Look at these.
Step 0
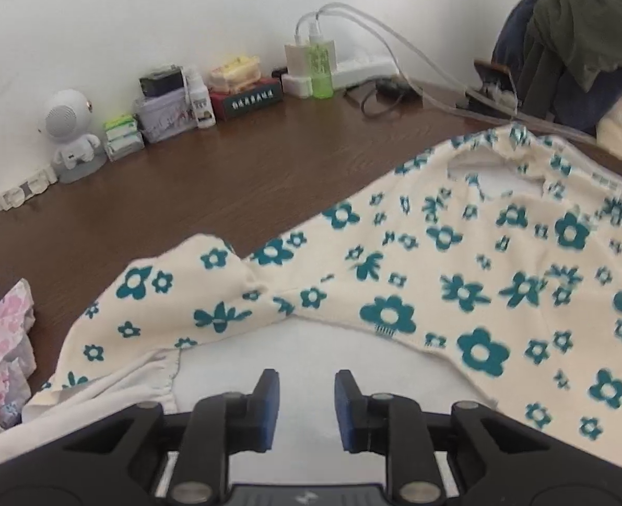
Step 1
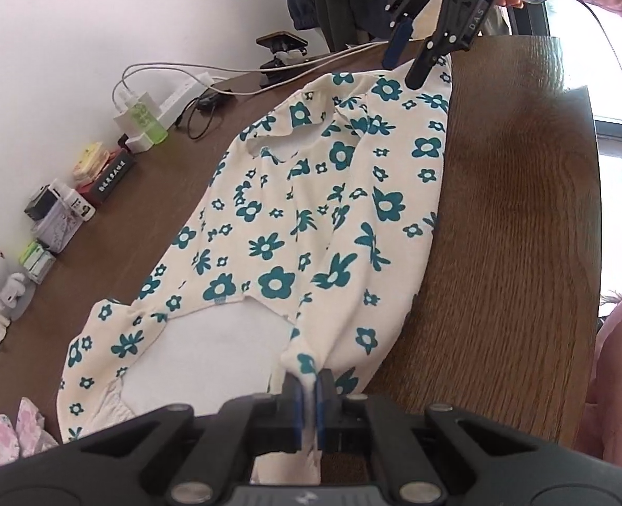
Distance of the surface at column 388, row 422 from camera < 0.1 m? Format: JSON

{"estimate": true}

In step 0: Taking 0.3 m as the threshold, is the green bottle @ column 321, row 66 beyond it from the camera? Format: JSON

{"estimate": true}

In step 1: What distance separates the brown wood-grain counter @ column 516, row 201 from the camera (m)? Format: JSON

{"estimate_m": 0.247}

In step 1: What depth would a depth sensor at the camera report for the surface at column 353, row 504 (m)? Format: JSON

{"estimate_m": 0.053}

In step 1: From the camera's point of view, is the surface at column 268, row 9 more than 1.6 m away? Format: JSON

{"estimate": false}

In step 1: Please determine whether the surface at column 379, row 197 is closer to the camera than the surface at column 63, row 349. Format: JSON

{"estimate": true}

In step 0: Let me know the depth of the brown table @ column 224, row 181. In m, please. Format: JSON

{"estimate_m": 0.393}

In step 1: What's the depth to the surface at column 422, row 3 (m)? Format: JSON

{"estimate_m": 0.316}

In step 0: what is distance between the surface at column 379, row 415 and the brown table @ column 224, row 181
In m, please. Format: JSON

{"estimate_m": 0.338}

